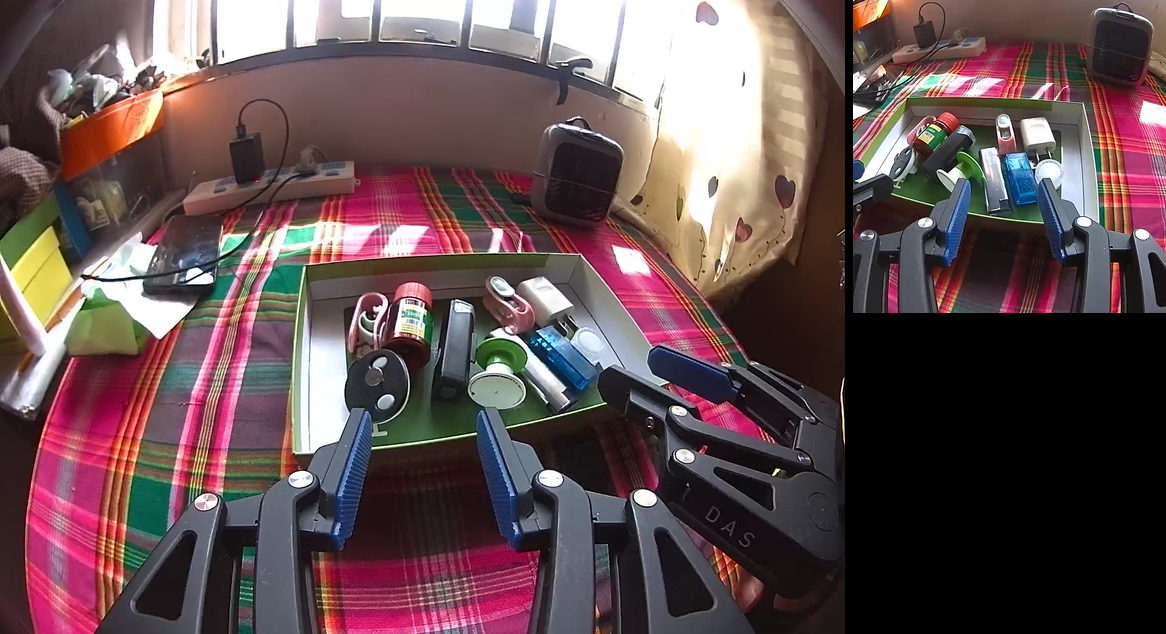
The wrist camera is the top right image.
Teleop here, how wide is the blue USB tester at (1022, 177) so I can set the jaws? 2.4 cm
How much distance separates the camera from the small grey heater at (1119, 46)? 27.1 cm
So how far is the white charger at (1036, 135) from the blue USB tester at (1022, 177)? 5.2 cm
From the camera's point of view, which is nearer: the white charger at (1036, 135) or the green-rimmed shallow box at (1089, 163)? the green-rimmed shallow box
